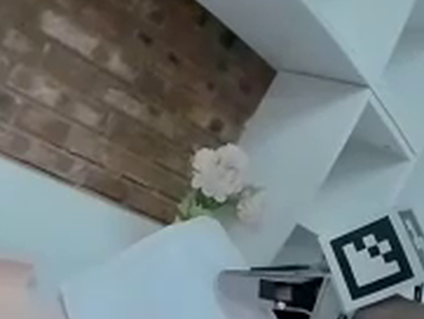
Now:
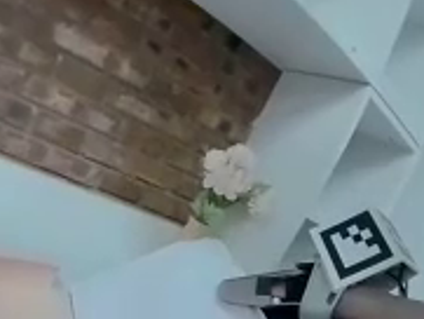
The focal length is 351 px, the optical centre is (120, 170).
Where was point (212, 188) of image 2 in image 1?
[200, 189]
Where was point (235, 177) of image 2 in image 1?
[225, 177]
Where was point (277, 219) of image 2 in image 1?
[268, 223]
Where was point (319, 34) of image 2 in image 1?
[318, 30]
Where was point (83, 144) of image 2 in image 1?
[67, 138]
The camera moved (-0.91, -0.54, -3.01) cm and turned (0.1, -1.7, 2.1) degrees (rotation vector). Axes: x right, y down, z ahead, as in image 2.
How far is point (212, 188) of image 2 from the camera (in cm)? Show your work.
In image 1: (200, 189)
Lens distortion: small
Without the rotation = (200, 189) rotated by (-0.1, 1.7, -2.1) degrees = (212, 187)
Disparity in y = 187 - 188 = -1 px, too small to triangulate
Depth by eye ≈ 62.7 cm
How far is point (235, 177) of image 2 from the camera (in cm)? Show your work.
In image 1: (225, 177)
Lens distortion: small
Without the rotation = (225, 177) rotated by (-0.1, 1.7, -2.1) degrees = (237, 174)
Disparity in y = 174 - 177 = -3 px, too small to triangulate
Depth by eye ≈ 59.6 cm
